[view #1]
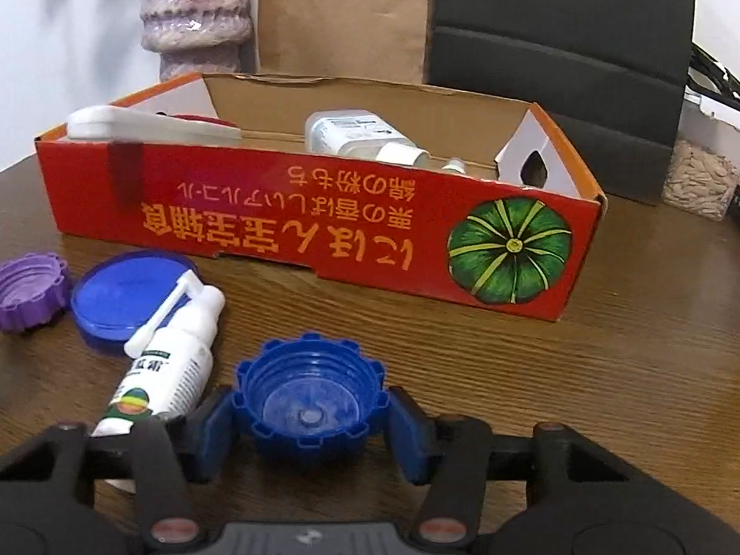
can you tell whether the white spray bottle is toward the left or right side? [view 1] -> left
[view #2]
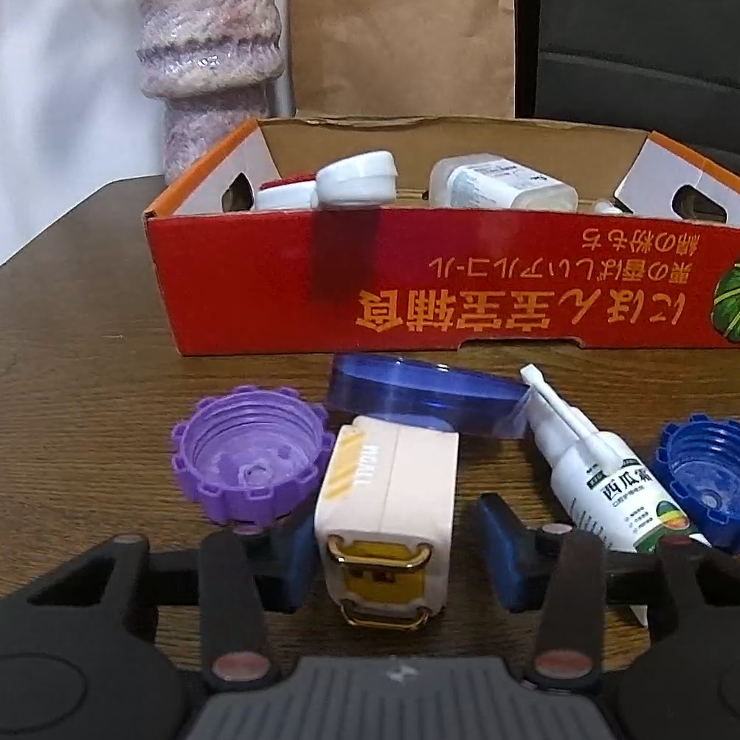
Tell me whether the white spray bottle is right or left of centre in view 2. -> right
